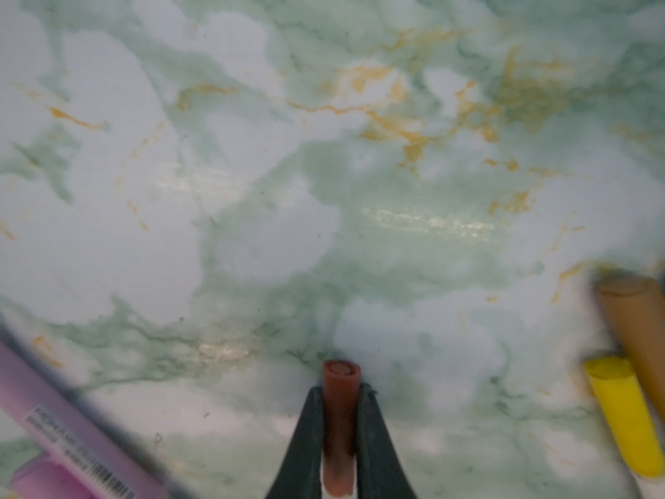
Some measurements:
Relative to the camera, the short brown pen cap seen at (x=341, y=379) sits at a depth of 0.082 meters.
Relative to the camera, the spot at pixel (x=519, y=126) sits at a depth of 0.079 meters.
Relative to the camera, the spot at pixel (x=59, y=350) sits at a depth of 0.095 meters.
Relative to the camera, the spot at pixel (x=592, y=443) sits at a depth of 0.101 meters.
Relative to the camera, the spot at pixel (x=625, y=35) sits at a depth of 0.074 meters.
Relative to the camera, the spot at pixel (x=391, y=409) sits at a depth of 0.099 meters.
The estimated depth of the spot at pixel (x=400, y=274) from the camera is 0.089 meters.
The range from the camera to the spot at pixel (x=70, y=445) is 0.093 meters.
